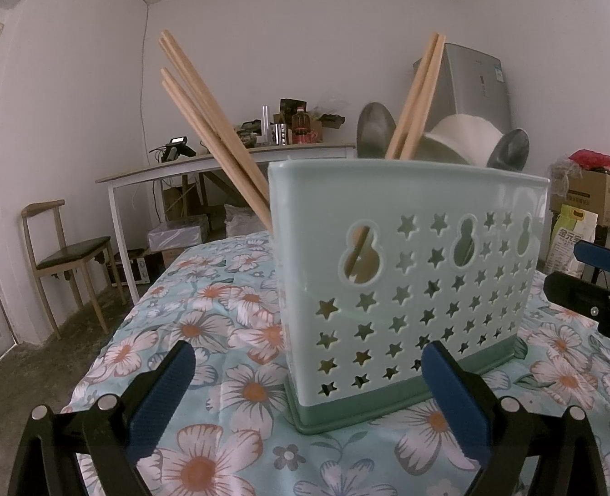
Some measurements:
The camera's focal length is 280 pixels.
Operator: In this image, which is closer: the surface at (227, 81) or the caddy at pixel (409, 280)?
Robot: the caddy at pixel (409, 280)
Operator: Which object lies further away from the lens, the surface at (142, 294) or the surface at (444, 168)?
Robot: the surface at (142, 294)
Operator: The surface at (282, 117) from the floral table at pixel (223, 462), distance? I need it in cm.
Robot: approx. 208.6 centimeters
